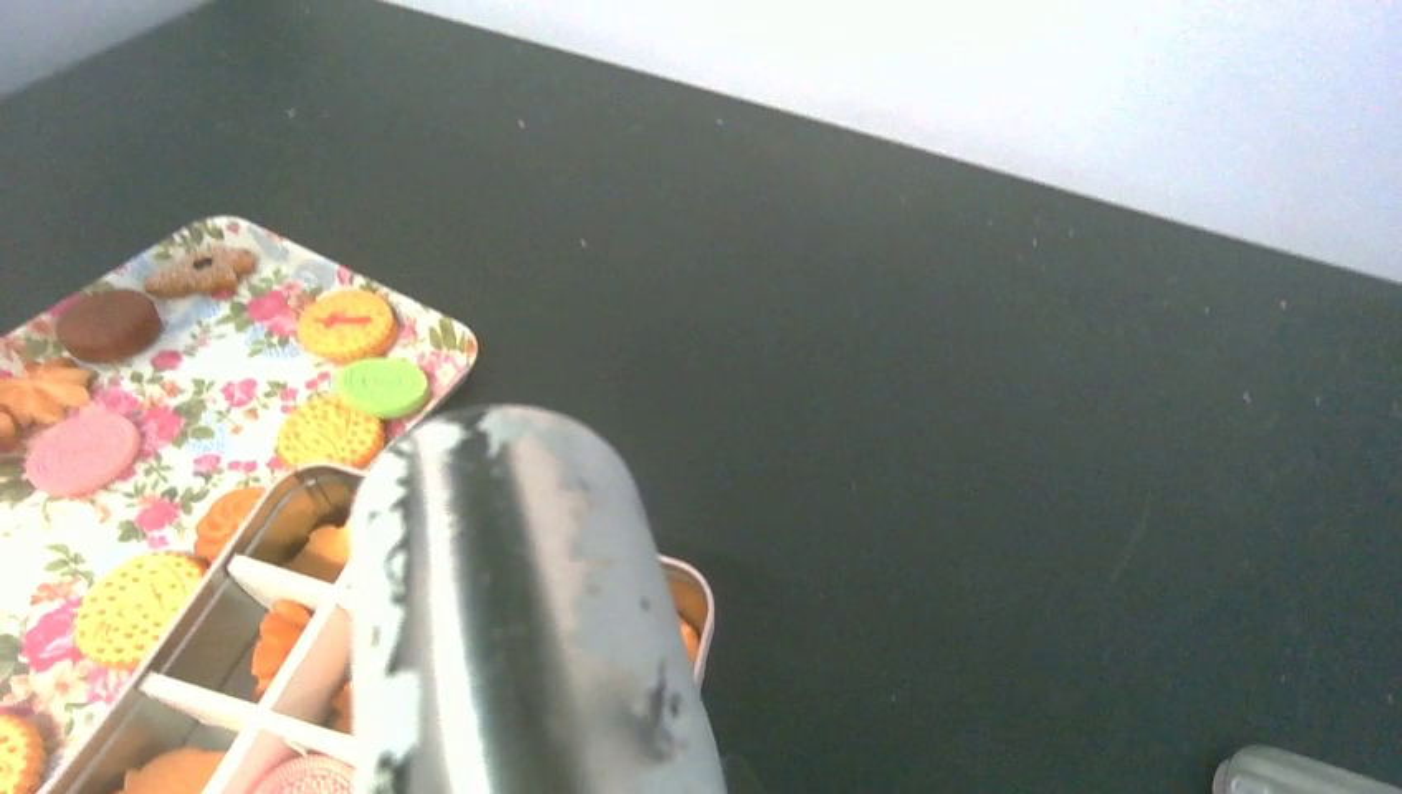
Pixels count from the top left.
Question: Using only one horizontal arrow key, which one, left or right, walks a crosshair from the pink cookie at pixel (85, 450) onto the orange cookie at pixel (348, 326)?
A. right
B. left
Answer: A

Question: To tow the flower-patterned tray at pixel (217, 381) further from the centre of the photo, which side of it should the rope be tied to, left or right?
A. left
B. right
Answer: A

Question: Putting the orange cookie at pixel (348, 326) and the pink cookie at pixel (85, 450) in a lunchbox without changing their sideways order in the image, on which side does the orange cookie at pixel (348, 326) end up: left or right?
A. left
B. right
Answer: B

